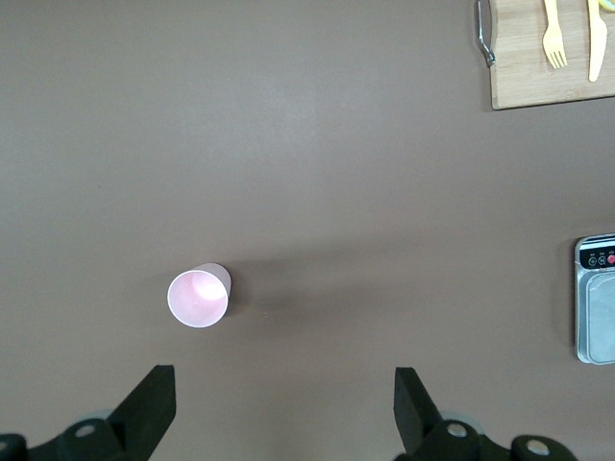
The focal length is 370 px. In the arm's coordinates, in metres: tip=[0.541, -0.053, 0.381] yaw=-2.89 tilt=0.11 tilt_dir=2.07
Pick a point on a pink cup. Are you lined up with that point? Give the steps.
Pink cup: at (197, 297)
Spot straight below the gripper: (296, 227)
Gap right in the picture ≈ -0.145 m
Gap up in the picture ≈ -0.094 m
Picture right, in the arm's axes = (cos(yaw), sin(yaw)) = (cos(-2.89), sin(-2.89)) = (-0.969, -0.249)
Picture up, in the arm's axes = (-sin(yaw), cos(yaw)) = (0.249, -0.969)
Move = gap right × picture right + gap up × picture up = -0.145 × (-0.969, -0.249) + (-0.094) × (0.249, -0.969) = (0.117, 0.127) m
New position = tip + move = (0.541, -0.053) + (0.117, 0.127) = (0.658, 0.074) m
Length of the move = √(0.117² + 0.127²) = 0.173 m
Lined up (within 0.02 m)? 0.173 ≥ 0.02, so no
